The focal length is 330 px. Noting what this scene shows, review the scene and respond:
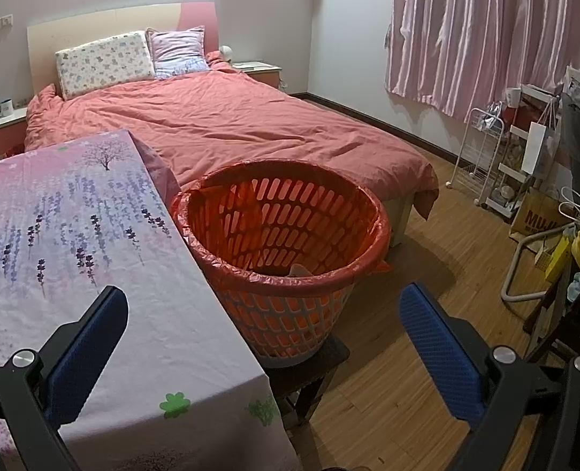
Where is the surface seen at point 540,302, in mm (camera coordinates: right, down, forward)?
(956, 290, 978)

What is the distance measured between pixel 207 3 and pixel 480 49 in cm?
197.9

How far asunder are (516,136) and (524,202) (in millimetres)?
379

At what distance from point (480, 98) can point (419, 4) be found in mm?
812

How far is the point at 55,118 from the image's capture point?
1.265 m

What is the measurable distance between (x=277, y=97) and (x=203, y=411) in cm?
163.5

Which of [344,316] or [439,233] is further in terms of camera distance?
[439,233]

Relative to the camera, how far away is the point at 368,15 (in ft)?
7.273

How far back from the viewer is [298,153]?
104.4cm

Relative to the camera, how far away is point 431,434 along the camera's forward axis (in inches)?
29.80

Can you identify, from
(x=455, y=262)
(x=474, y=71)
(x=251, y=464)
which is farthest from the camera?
(x=474, y=71)

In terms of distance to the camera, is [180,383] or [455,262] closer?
[180,383]

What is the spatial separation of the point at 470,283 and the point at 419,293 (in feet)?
4.555

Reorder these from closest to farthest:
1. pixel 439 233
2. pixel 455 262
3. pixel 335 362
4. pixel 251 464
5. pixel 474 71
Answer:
pixel 251 464 → pixel 335 362 → pixel 455 262 → pixel 439 233 → pixel 474 71

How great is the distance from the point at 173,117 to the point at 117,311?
1.415m

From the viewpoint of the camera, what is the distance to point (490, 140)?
179.9 centimetres

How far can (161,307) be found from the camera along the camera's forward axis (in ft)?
0.864

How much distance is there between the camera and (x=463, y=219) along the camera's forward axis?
1.630 meters

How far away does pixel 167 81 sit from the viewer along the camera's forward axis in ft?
5.955

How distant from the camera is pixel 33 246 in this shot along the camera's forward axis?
0.293 m

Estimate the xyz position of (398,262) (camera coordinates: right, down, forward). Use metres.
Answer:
(0.453, 0.121, 1.336)

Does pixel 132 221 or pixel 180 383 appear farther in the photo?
pixel 132 221

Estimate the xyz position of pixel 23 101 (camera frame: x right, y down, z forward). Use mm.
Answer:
(-1809, -857, 1567)
